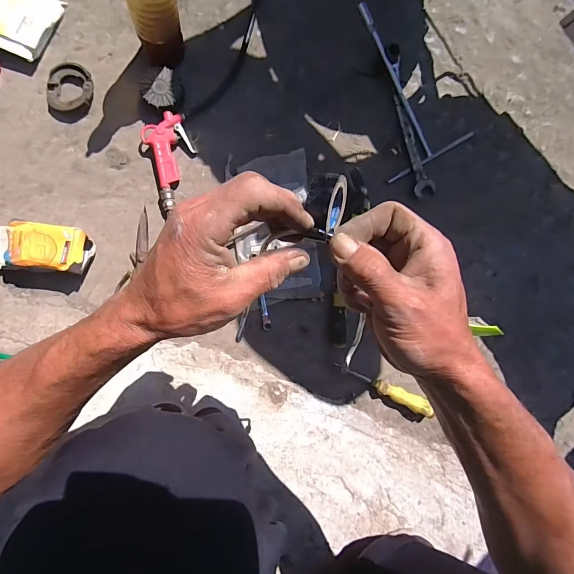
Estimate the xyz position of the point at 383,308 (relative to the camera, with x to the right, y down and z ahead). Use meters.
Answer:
(0.058, 0.013, 0.218)

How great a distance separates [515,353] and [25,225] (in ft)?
2.88

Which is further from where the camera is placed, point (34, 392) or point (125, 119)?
point (125, 119)

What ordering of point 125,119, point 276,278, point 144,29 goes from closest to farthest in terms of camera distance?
point 276,278 < point 144,29 < point 125,119

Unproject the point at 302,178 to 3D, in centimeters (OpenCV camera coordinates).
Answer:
(2.6, -19.7, 63.1)

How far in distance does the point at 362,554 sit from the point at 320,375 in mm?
263

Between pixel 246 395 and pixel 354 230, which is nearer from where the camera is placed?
pixel 354 230

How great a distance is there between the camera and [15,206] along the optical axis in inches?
22.98

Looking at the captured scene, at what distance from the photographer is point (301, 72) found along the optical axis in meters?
0.64

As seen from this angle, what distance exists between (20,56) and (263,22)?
43.4 centimetres

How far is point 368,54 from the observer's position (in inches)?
25.23

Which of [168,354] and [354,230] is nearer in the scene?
[354,230]

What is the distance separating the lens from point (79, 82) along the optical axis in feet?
1.95

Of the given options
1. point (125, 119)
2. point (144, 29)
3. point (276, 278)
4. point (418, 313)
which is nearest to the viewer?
point (418, 313)

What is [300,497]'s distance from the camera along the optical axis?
562 mm

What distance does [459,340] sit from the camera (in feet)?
0.74

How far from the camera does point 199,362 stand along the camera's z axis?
1.960 ft

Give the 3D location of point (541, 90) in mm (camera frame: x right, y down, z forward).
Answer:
(490, -382, 701)

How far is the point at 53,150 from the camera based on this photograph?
0.60 meters

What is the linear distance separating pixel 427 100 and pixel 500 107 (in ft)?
0.47

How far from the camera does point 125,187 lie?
1.998ft

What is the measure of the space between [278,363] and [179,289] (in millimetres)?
441

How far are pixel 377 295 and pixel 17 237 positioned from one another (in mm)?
588
